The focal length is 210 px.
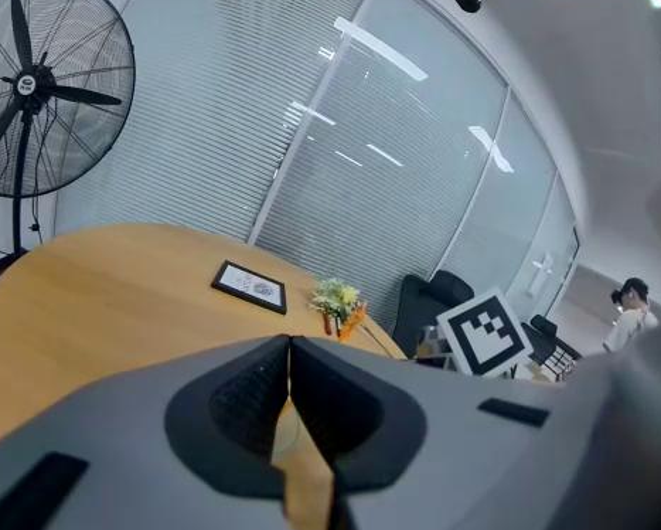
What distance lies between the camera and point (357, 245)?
1.118 metres

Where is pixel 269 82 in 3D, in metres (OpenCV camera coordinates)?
(-0.225, -0.764, 0.679)

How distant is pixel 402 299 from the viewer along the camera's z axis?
1.224 meters

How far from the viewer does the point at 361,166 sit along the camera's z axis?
953 millimetres

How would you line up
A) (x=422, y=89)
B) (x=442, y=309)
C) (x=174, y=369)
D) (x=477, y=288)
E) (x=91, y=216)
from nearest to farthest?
(x=174, y=369) → (x=91, y=216) → (x=422, y=89) → (x=442, y=309) → (x=477, y=288)

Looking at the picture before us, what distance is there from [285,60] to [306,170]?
1.677 ft

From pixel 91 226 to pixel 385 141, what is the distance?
5.060 ft

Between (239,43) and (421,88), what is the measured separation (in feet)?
2.986

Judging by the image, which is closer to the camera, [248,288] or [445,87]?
[248,288]

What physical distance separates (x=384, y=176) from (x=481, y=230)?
88.6 cm

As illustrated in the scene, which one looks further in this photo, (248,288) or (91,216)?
(91,216)

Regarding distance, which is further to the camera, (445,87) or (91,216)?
(445,87)

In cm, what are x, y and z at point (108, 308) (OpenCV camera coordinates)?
(-35.7, 8.8, 23.9)

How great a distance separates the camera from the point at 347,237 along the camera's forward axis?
3.549 ft

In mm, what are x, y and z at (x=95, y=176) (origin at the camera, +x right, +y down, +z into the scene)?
(-1071, -381, 564)

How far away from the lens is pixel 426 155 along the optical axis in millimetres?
1031

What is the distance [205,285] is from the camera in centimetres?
46.2

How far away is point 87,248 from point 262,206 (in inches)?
27.24

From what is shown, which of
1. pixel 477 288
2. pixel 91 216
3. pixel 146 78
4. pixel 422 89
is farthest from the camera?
pixel 477 288

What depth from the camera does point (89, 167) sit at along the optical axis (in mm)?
424

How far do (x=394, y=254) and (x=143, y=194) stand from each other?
1315 mm

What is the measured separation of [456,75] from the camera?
897 mm

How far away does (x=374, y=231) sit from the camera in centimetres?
111.4
